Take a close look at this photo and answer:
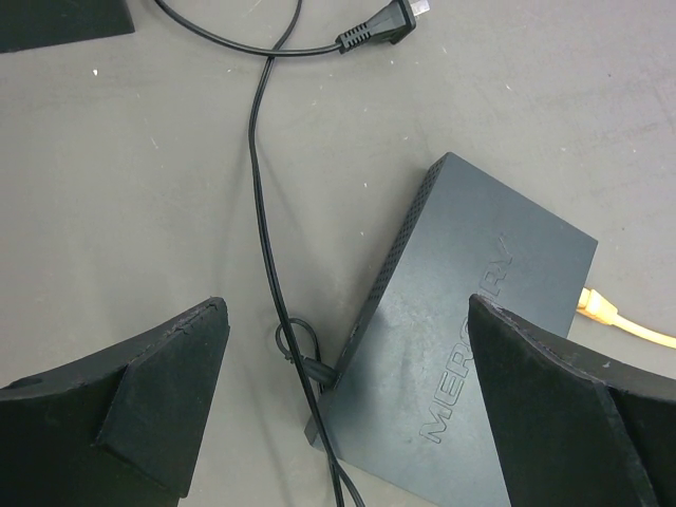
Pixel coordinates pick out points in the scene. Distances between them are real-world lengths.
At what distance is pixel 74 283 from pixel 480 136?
23.3 centimetres

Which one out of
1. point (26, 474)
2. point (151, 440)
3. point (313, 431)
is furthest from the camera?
point (313, 431)

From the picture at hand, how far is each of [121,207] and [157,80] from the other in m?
0.07

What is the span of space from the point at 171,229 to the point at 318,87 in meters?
0.11

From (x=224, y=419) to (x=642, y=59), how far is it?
0.35 meters

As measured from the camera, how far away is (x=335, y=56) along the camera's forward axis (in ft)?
0.79

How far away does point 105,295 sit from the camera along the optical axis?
19.4cm

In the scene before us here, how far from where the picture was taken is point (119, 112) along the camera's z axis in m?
0.21

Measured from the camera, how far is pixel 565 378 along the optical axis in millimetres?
81

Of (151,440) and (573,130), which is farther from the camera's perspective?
(573,130)

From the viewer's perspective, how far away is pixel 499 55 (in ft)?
0.86

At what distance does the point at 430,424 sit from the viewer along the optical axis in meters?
0.19

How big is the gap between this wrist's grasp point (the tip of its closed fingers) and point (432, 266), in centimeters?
6.8

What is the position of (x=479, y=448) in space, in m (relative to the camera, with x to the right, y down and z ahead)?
(0.063, 0.091, 0.191)

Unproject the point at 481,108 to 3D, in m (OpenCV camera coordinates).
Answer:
(0.085, -0.090, 0.254)

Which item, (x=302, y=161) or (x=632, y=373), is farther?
(x=302, y=161)

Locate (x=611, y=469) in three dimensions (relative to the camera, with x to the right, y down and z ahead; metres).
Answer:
(0.044, 0.036, 0.068)

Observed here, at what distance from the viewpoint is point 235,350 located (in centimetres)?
20.1

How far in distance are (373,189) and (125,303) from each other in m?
0.14

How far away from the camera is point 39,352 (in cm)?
18.4

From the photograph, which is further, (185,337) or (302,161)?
(302,161)

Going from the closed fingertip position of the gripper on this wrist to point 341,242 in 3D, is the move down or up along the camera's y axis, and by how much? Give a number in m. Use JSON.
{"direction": "up", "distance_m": 0.025}

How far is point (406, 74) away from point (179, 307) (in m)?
0.18

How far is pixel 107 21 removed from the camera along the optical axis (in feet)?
0.68

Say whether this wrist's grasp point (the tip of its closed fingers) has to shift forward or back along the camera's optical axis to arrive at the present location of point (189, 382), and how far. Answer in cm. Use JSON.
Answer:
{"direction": "back", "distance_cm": 3.3}

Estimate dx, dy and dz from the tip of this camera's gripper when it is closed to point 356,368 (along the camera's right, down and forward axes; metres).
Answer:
(0.005, 0.032, 0.036)

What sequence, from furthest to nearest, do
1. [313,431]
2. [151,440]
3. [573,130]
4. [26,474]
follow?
[573,130]
[313,431]
[151,440]
[26,474]
